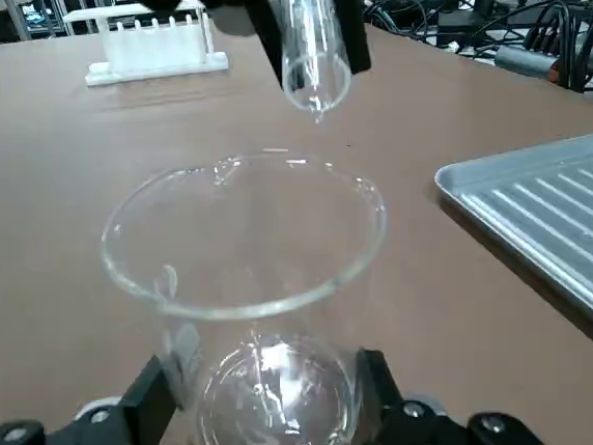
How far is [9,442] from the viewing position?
0.092 m

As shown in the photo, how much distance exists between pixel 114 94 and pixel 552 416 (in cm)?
60.8

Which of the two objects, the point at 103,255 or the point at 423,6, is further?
the point at 423,6

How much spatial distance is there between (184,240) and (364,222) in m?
0.134

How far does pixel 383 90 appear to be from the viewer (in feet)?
1.674

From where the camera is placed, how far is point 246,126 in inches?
17.31

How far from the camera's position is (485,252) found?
24.3 centimetres

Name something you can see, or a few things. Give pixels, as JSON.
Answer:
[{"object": "clear glass beaker", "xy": [246, 281]}]

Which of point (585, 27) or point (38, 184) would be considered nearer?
point (38, 184)

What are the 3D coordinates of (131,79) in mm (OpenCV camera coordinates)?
(-262, -226, 628)

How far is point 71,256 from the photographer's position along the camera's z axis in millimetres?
263

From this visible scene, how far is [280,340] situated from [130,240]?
0.102 metres

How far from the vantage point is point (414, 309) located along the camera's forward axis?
0.686ft

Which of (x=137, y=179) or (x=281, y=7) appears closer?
(x=281, y=7)

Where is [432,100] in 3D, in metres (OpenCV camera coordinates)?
(0.161, -0.145, 0.474)

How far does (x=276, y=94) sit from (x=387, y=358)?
0.415 meters

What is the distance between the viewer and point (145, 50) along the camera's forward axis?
629mm

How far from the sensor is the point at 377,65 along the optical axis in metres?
0.611
